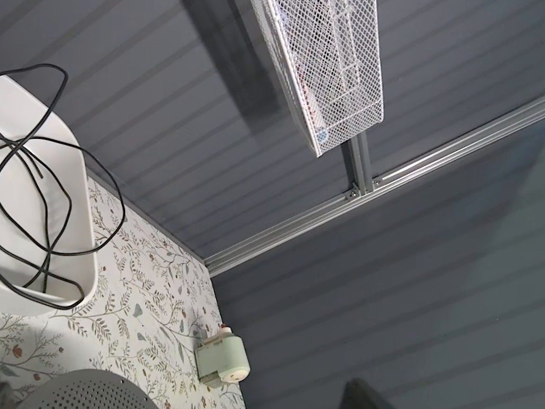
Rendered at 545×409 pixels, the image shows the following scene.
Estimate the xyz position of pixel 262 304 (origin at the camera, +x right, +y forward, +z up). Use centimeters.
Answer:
(-3.4, 96.4, -24.3)

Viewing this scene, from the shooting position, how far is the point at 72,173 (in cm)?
42.0

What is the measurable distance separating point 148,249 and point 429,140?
0.69 m

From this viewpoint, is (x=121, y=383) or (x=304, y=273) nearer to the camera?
(x=121, y=383)

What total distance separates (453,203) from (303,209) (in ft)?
1.06

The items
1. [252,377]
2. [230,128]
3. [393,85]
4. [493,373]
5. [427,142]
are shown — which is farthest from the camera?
[427,142]

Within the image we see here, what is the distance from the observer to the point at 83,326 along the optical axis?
15.70 inches

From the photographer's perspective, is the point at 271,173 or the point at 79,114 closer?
the point at 79,114

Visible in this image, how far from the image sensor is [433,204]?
37.84 inches

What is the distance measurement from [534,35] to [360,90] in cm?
45.4

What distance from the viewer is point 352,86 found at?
0.52m

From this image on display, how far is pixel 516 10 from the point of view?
72.3cm

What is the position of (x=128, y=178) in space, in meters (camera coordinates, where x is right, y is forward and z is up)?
(-0.286, 0.665, 0.048)

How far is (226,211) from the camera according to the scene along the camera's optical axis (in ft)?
2.88

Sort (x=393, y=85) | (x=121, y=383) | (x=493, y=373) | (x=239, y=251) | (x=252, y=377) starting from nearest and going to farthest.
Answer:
(x=121, y=383) → (x=393, y=85) → (x=493, y=373) → (x=252, y=377) → (x=239, y=251)

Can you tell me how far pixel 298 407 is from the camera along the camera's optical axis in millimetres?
845

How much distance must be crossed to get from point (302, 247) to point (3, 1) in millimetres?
821

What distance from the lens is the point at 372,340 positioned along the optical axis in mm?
868

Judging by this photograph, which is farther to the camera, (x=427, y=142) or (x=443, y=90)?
(x=427, y=142)

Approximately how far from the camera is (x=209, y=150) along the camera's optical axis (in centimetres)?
69.2

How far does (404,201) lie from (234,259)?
0.44m

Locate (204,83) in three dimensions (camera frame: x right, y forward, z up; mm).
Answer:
(-112, 570, 185)

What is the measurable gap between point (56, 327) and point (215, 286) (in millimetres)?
675
